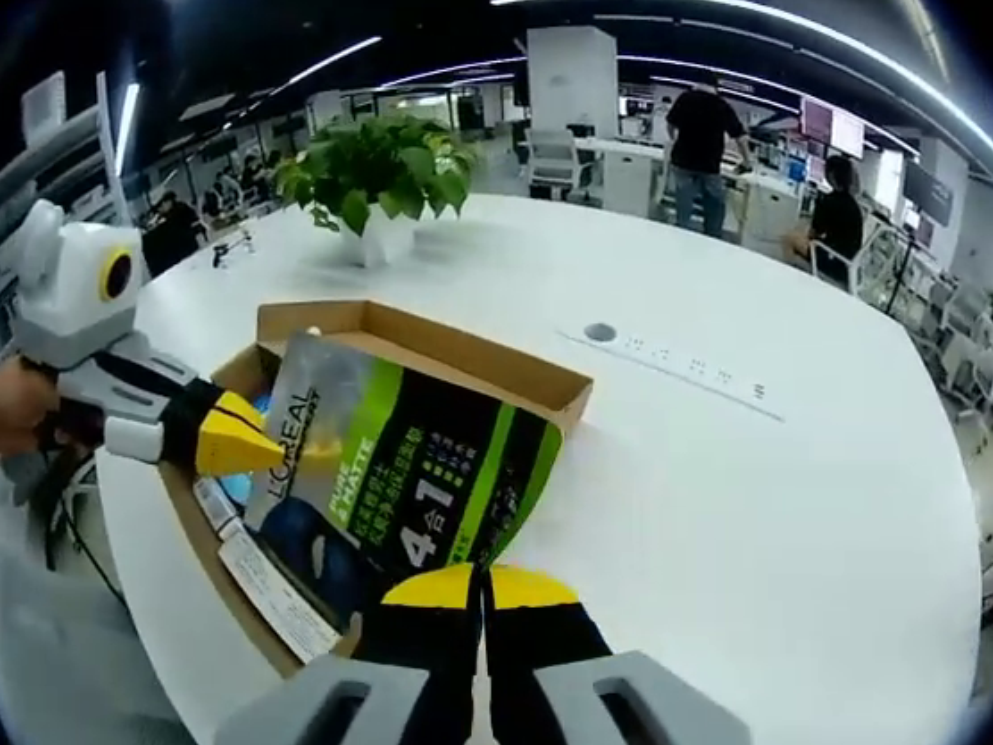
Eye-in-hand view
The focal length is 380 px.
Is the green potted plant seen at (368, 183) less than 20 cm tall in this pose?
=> No
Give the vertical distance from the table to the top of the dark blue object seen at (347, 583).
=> About 11.4 cm
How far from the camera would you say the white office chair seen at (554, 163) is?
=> About 273.5 cm
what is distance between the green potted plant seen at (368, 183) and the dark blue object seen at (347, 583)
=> About 59.0 cm
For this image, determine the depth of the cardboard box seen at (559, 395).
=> About 33.5 cm
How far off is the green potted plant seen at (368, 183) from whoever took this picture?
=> About 52.3 cm
